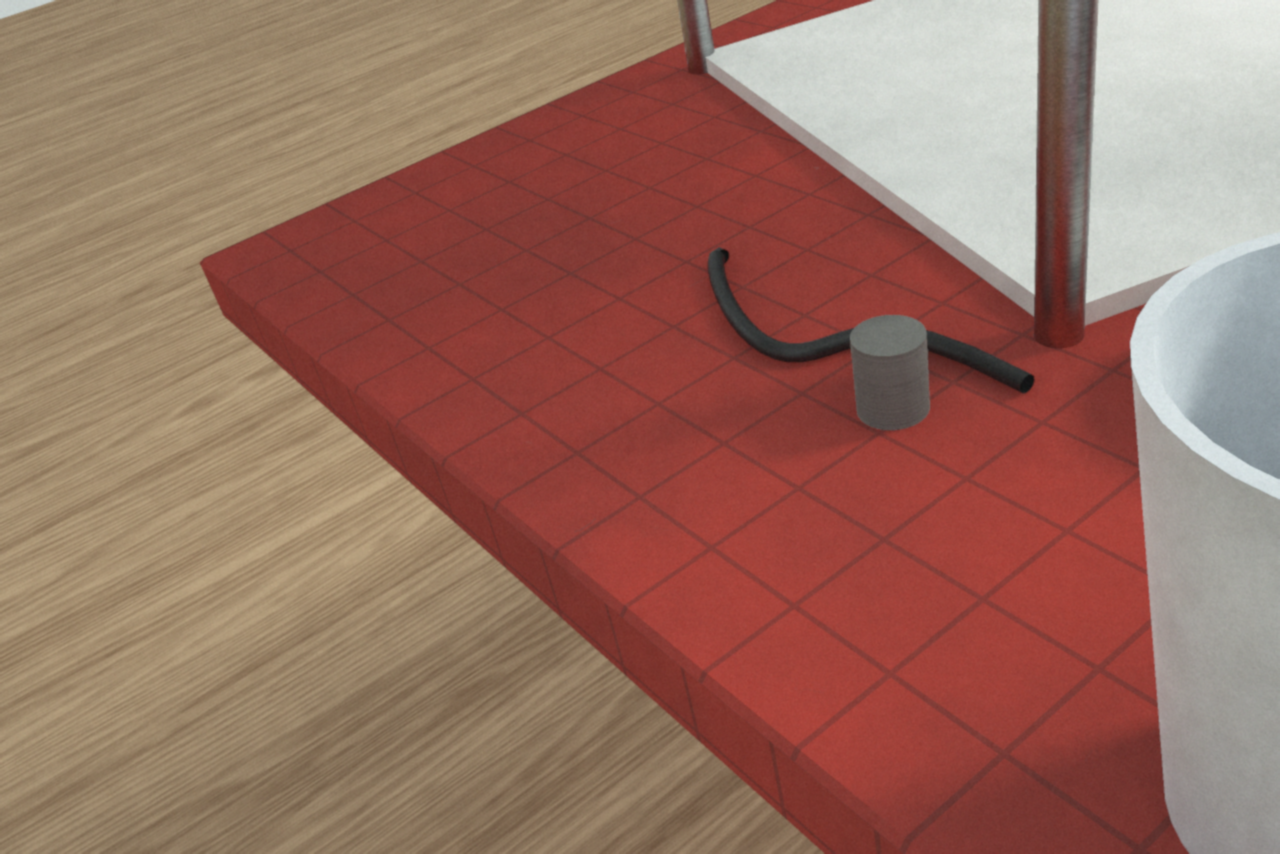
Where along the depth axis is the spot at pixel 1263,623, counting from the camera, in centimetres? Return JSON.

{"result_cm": 15.4}

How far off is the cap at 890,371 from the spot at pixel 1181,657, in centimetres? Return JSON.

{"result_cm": 13.8}

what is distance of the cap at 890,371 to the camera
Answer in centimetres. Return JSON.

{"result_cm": 30.6}

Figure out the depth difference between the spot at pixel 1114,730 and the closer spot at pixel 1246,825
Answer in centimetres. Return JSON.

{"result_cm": 4.6}

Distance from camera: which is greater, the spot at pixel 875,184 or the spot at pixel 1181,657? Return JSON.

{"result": "spot at pixel 875,184"}

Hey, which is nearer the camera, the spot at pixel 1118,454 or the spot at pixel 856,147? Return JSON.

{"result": "spot at pixel 1118,454"}

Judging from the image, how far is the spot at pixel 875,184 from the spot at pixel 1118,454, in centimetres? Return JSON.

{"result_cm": 16.2}

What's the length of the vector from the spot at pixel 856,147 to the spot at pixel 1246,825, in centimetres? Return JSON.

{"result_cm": 30.9}

